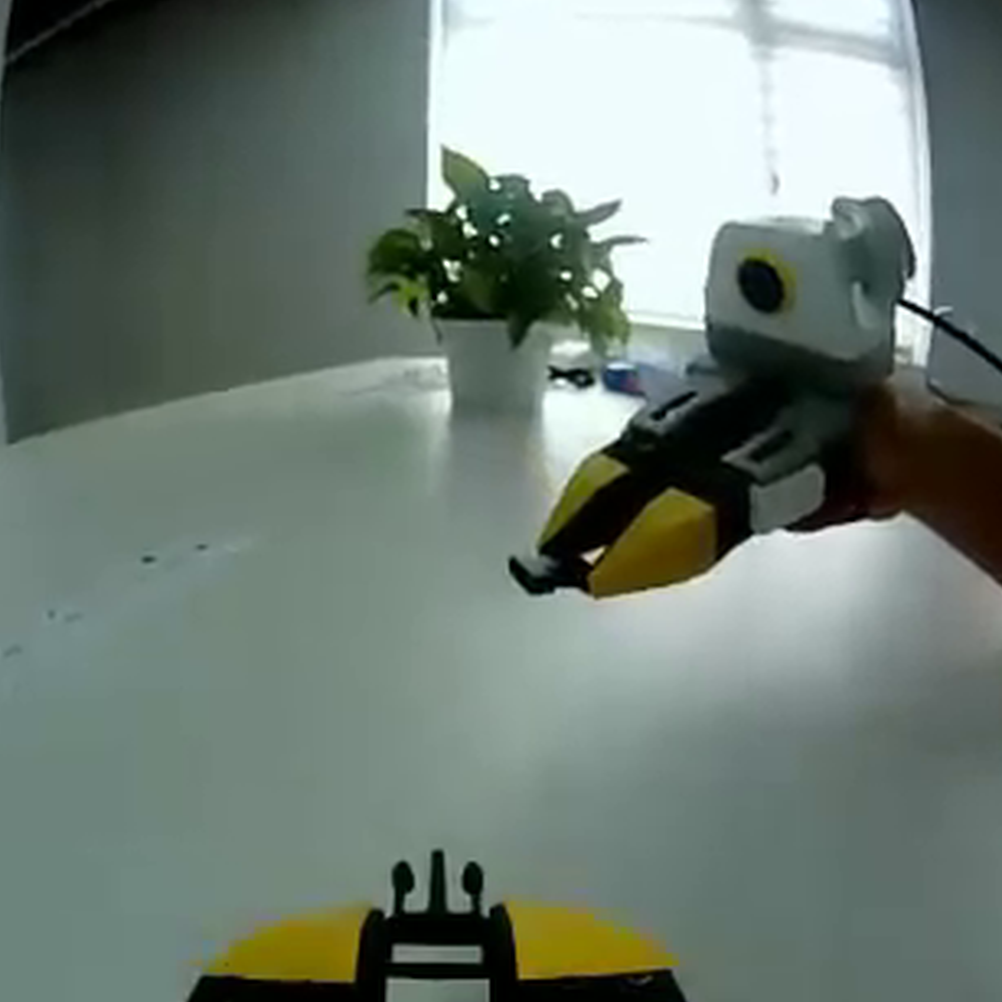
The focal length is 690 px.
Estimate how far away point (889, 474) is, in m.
0.250
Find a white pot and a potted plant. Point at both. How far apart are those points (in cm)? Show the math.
White pot: pixel (497, 376), depth ≈ 86.2 cm
Potted plant: pixel (504, 269), depth ≈ 77.0 cm
Difference in the image plane ≈ 11.2 cm
Depth difference = 86.2 − 77.0 = 9.2 cm
Distance = √(difference in the image plane² + depth difference²) = √(11.2² + 9.2²) = 14.5 cm
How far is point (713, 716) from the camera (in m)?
0.242
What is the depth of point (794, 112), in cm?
156.4
